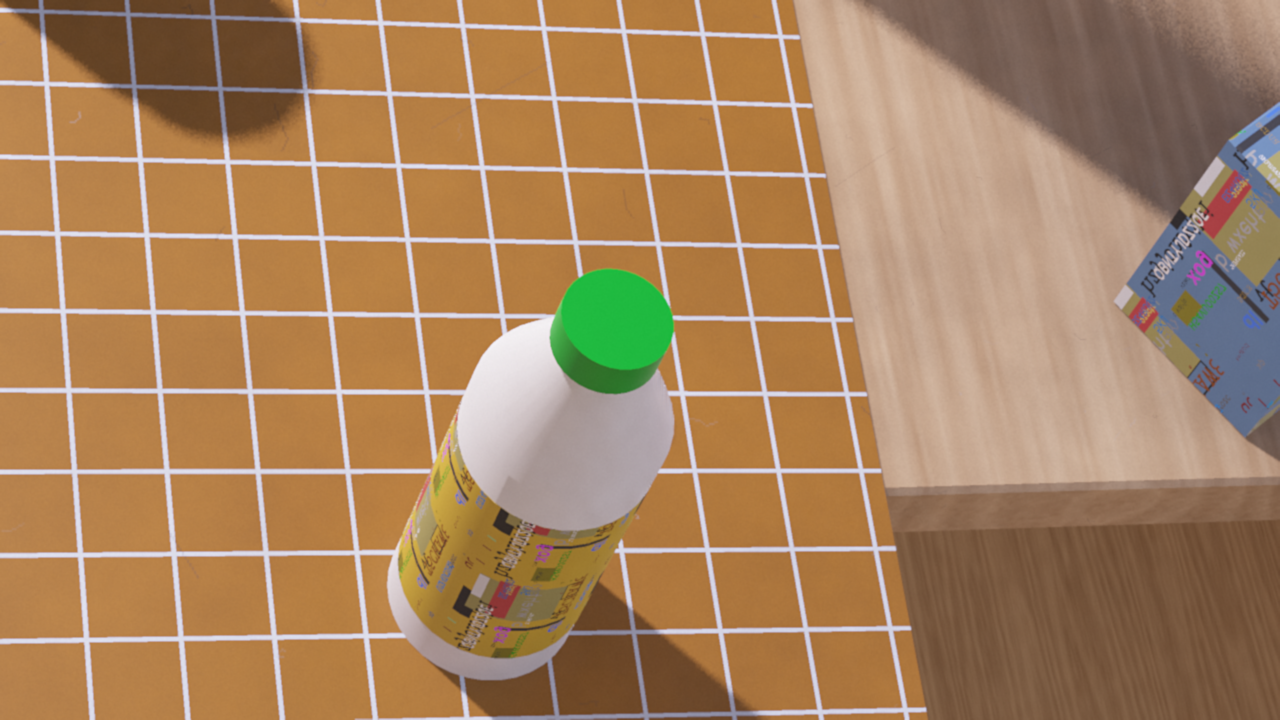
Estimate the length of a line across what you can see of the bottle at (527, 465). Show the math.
Actual size ~ 5.5 cm
Endpoints: (450, 426), (632, 518)
Apparent size = sqrt((632 - 450)**2 + (518 - 426)**2) = 204 px
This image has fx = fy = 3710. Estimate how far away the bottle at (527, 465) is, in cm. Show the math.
Depth = focal length * actual size / apparent size = 3710 * 5.5 / 204 = 100.0 cm
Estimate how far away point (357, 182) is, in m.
1.145
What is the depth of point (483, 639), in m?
1.048
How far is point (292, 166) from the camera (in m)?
1.141
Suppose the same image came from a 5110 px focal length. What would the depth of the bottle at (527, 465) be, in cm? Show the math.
Depth = focal length * actual size / apparent size = 5110 * 5.5 / 204 = 137.8 cm
